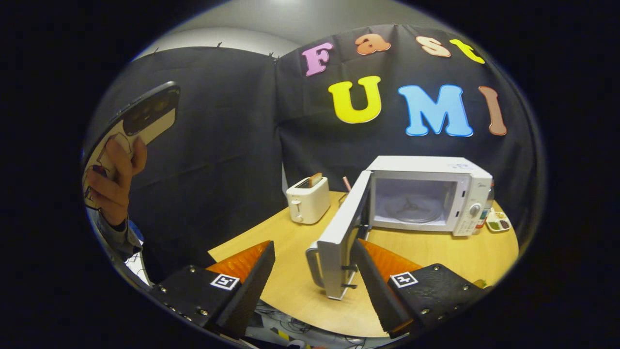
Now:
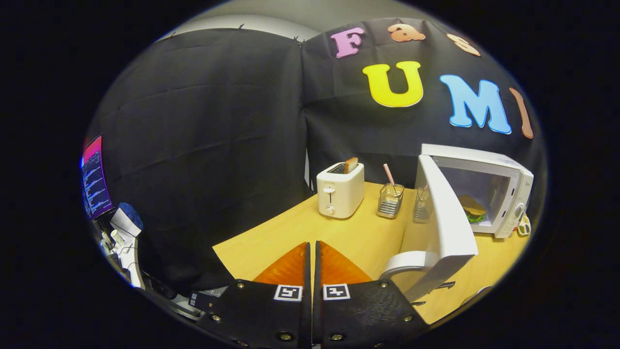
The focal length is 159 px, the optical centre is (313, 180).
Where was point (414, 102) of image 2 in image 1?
[373, 117]
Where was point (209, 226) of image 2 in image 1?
[201, 236]
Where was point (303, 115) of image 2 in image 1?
[278, 133]
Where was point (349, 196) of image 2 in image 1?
[313, 206]
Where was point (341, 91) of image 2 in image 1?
[310, 110]
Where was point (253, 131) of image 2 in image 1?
[233, 151]
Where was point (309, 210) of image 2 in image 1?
[284, 218]
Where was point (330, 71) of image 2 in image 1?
[300, 91]
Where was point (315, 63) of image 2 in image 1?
[287, 83]
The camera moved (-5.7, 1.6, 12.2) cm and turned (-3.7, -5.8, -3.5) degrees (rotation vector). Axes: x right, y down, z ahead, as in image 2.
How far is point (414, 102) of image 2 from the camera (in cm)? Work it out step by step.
In image 1: (373, 117)
Lens distortion: too large to triangulate
Estimated depth ≈ 54.3 cm
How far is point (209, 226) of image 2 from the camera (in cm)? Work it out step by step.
In image 1: (201, 236)
Lens distortion: too large to triangulate
Estimated depth ≈ 66.1 cm
